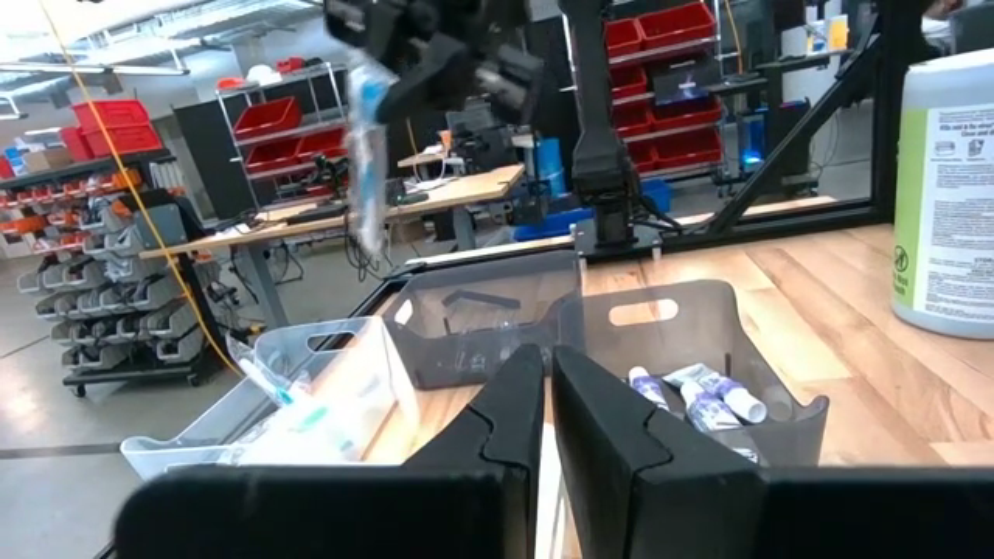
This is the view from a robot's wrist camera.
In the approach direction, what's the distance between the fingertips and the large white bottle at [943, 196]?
I'd say 285 millimetres.
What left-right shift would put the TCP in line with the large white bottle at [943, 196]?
That's 327 millimetres right.
